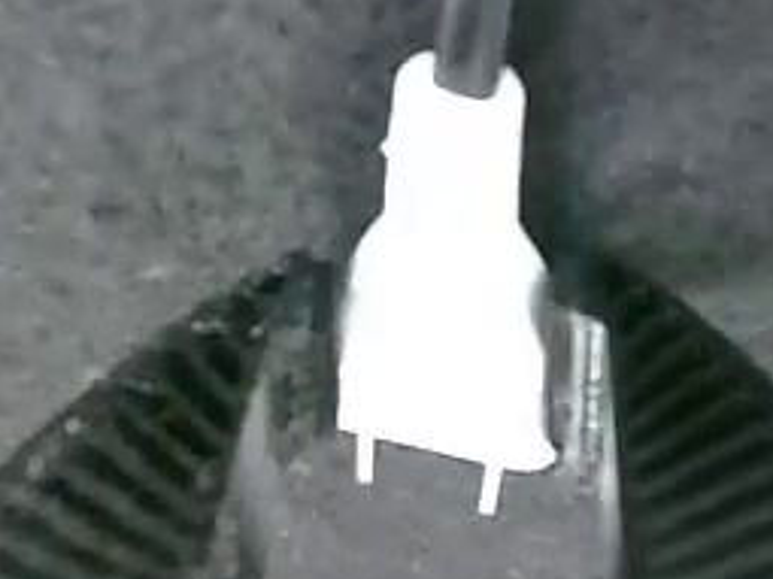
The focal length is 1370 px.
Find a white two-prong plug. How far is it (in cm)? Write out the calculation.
Position in the image: (444, 283)
Opposite edges: (347, 290), (543, 277)
Size in the image = sqrt((543 - 347)^2 + (290 - 277)^2) = 196 px
Real size ≈ 1.7 cm
Distance from the camera = focal length * real size / size in the image = 1370 * 1.7 / 196 = 11.9 cm
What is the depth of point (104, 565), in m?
0.09
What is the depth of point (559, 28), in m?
0.11
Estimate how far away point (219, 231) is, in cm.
12.4
